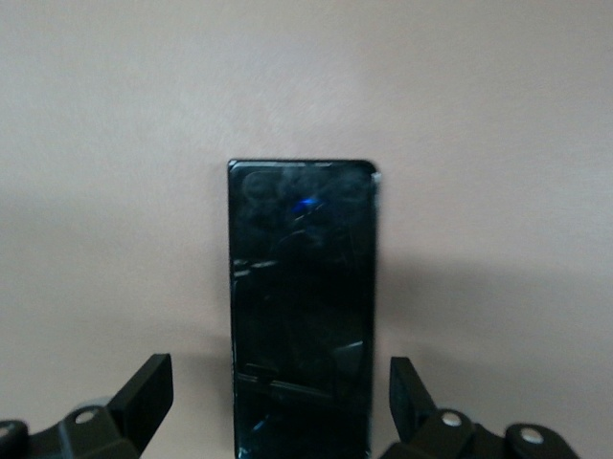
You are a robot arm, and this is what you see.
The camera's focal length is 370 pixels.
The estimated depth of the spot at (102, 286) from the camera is 19.9 centimetres.
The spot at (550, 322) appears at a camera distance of 18.8 centimetres.
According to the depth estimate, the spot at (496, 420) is 19.2 centimetres from the camera.
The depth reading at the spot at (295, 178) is 17.8 centimetres.
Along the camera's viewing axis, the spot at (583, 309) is 18.6 centimetres out.
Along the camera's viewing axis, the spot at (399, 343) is 19.2 centimetres out.
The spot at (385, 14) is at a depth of 18.2 centimetres.
